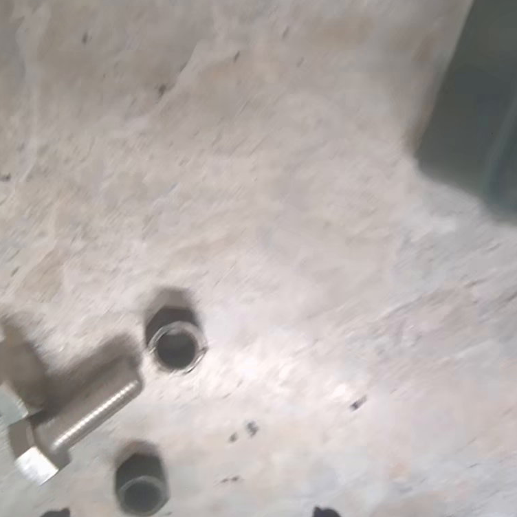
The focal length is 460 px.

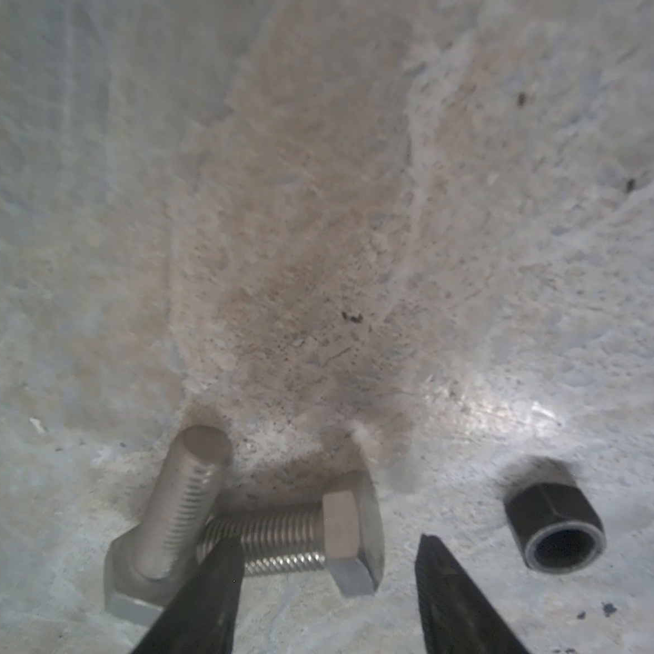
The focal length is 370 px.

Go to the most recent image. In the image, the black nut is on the right.
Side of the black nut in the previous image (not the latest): left.
